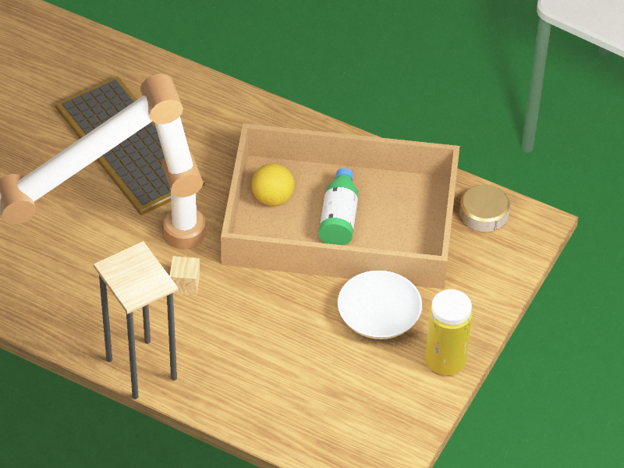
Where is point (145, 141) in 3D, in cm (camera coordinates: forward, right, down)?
(390.3, -29.4, -16.3)

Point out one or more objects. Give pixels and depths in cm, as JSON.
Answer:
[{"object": "bottle", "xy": [339, 209], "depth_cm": 375.4}, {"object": "bowl", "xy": [380, 304], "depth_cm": 369.6}]

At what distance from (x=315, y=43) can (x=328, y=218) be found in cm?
167.2

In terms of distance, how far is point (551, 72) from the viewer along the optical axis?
531.1cm

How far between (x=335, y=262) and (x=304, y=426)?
313mm

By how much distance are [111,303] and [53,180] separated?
0.281 metres

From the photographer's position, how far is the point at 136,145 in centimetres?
389.7

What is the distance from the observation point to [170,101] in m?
3.485

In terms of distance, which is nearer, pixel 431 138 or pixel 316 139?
pixel 316 139

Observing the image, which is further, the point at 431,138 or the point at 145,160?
the point at 431,138

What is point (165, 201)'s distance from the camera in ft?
12.555

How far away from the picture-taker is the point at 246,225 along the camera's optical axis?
3802 millimetres

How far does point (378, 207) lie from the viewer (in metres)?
3.835

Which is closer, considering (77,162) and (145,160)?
(77,162)

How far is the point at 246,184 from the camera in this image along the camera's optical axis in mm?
3862

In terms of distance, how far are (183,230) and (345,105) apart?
153.7 cm

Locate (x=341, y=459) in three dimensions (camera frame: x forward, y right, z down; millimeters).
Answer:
(3502, 46, 357)

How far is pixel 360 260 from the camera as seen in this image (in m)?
3.693
